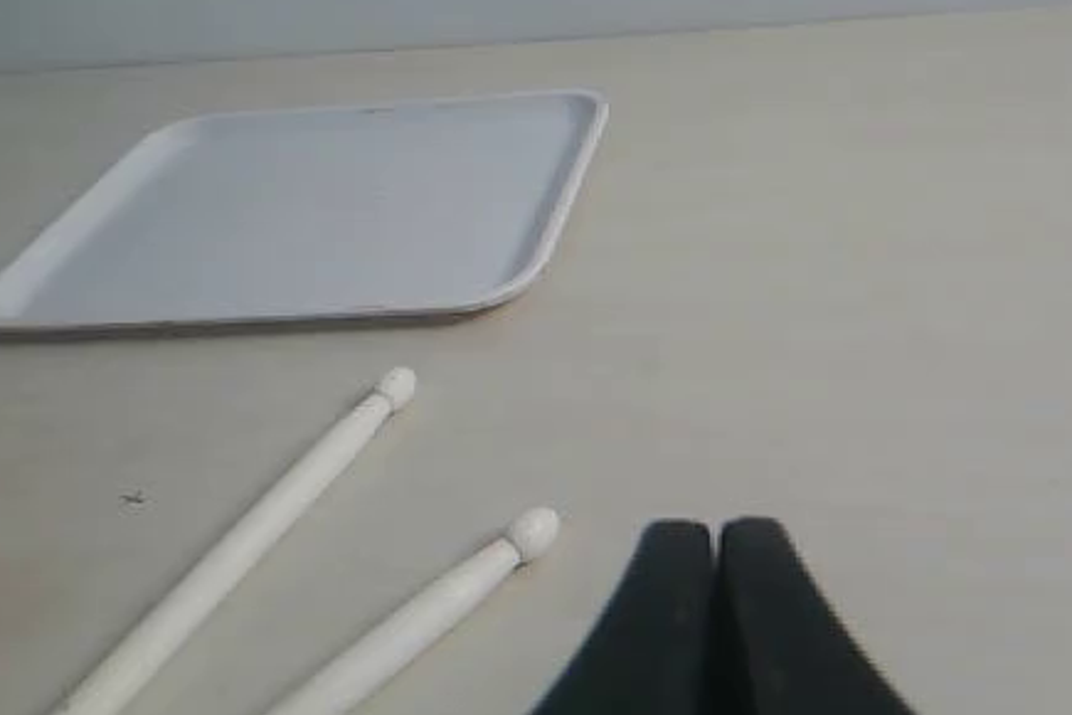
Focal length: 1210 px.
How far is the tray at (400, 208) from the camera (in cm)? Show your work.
Physical size ≈ 26.7 cm
Opposite edges: (40, 235), (574, 199)
Size in the image = √((574 - 40)² + (235 - 199)²) = 535 px
Distance = focal length · physical size / size in the image = 1210 · 26.7 / 535 = 60.4 cm
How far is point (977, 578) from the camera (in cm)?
34.8
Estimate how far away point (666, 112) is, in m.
0.627
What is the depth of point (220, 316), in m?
0.510
